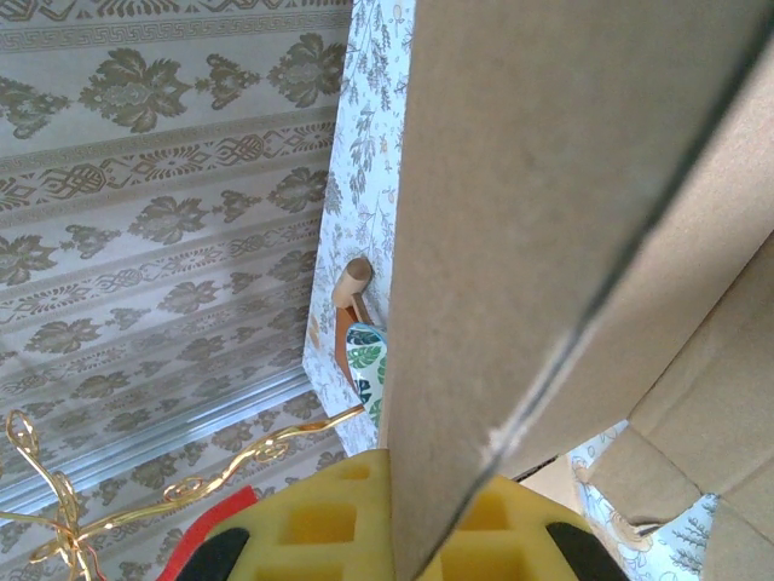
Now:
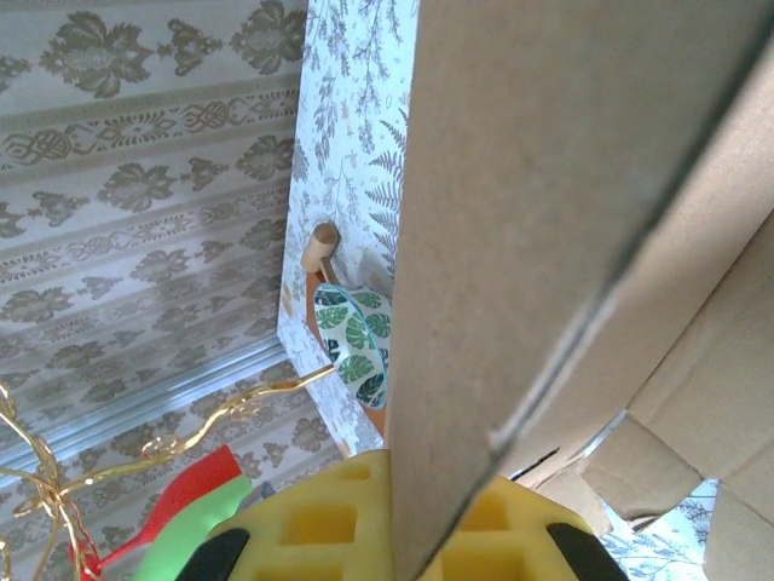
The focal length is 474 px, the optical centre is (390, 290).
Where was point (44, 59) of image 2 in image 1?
[83, 96]
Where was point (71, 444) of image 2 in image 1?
[93, 474]
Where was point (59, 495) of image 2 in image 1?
[77, 541]
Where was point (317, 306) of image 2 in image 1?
[349, 345]
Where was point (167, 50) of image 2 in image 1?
[205, 84]
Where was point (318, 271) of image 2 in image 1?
[349, 307]
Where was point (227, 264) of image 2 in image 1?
[255, 295]
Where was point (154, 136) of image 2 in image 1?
[188, 169]
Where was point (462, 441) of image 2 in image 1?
on the gripper
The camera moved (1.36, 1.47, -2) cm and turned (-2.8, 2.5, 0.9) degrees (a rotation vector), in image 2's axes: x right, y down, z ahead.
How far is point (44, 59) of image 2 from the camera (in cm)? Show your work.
Match in image 1: (83, 96)
Lens distortion: small
Without the rotation = (83, 96) rotated by (2.8, -2.5, -0.9) degrees = (42, 67)
Parallax in y = 67 − 59 = 8 px, too small to triangulate
Depth by eye ≈ 32.8 cm
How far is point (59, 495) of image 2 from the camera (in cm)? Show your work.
Match in image 1: (77, 541)
Lens distortion: small
Without the rotation = (77, 541) rotated by (2.8, -2.5, -0.9) degrees = (59, 524)
Parallax in y = 524 − 495 = 29 px
Pixels from centre = 524 − 290 = 234 px
Depth = (focal length × move down − pixels from centre × move ahead) ÷ parallax = (474 × 1.47 − 234 × (-2)) ÷ 29 = (696.78 − (-468)) ÷ 29 = 1164.78 ÷ 29 = 40.2 cm
